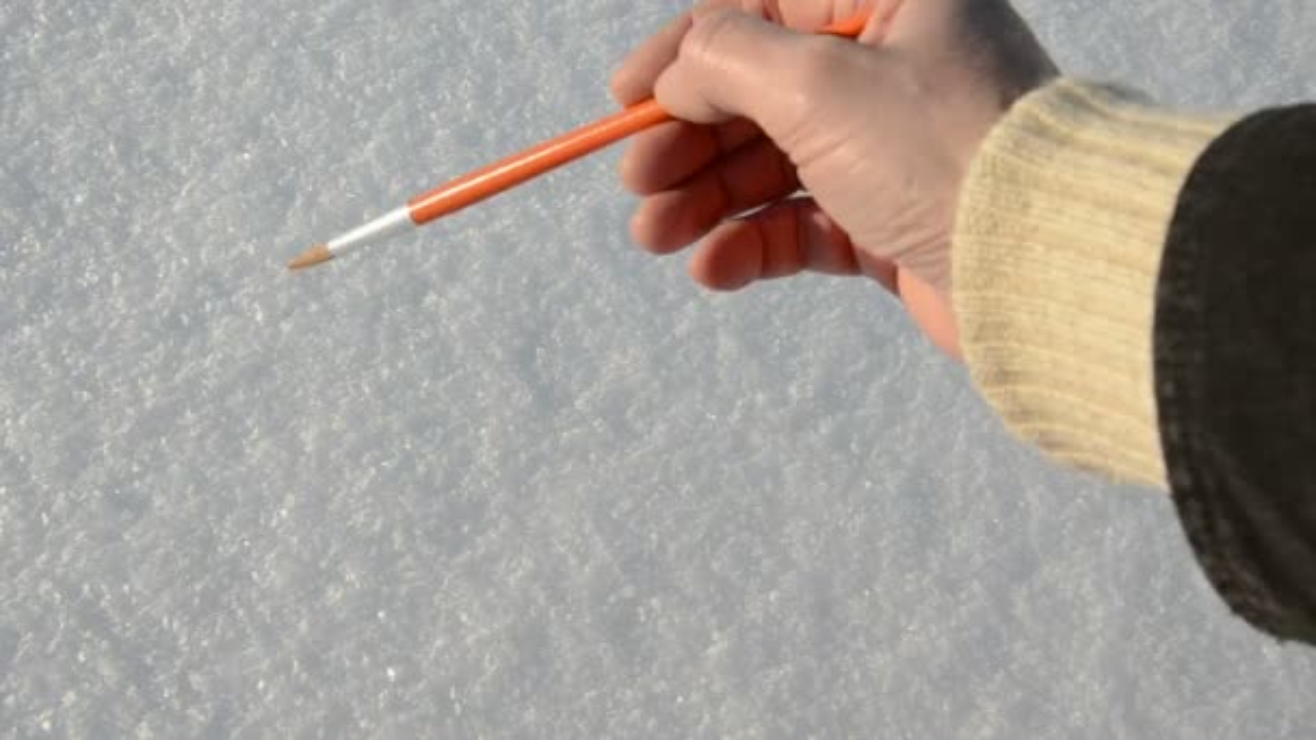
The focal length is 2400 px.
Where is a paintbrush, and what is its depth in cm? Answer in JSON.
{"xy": [514, 169], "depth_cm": 66.9}
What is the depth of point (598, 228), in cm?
78.4
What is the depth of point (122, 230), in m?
0.777
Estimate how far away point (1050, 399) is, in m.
0.578
